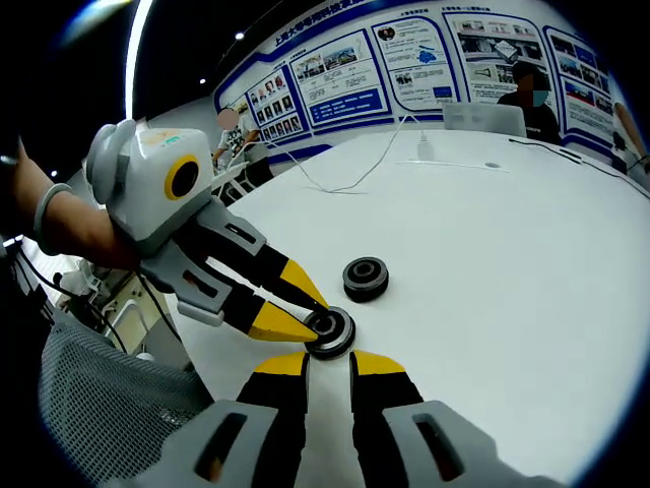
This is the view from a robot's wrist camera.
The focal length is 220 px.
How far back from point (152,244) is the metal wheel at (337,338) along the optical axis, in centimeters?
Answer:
4.8
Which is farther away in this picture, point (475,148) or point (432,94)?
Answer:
point (432,94)
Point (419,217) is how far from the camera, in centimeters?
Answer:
27.2
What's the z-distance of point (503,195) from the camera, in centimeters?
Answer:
25.6
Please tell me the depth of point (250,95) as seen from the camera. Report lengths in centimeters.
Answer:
266.2
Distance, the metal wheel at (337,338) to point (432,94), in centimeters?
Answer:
222.3
